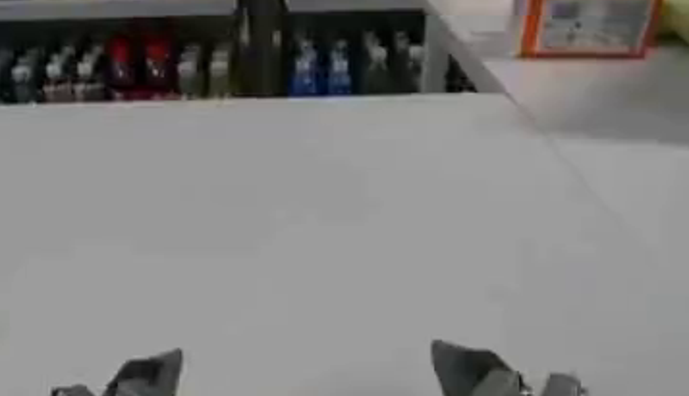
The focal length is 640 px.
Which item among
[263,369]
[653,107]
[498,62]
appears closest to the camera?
[263,369]

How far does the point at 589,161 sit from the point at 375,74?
0.893 metres

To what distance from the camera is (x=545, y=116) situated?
2.028 feet

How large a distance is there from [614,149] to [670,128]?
0.263 feet

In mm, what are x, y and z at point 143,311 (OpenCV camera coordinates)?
(-115, 65, 355)

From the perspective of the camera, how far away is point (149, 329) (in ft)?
1.123

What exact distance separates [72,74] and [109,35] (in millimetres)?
161

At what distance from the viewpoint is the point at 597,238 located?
44.0 centimetres

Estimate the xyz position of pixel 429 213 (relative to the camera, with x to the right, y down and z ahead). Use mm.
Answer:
(59, 11, 459)

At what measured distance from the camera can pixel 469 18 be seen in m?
0.926

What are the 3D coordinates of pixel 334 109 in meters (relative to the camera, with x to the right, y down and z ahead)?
(-0.011, -0.084, 0.618)

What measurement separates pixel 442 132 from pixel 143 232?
0.930ft

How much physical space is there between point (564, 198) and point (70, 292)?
350mm

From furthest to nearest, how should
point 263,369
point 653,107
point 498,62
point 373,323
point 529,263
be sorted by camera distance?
1. point 498,62
2. point 653,107
3. point 529,263
4. point 373,323
5. point 263,369

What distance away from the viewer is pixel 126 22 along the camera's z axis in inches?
57.56

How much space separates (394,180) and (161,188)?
17.9 centimetres

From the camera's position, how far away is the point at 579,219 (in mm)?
461

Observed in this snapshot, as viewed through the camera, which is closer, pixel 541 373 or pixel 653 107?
pixel 541 373

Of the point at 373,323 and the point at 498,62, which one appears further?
the point at 498,62

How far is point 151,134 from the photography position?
21.99 inches

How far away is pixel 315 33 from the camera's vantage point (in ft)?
5.020

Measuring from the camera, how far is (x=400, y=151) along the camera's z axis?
54.6 cm

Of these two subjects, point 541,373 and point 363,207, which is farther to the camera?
point 363,207
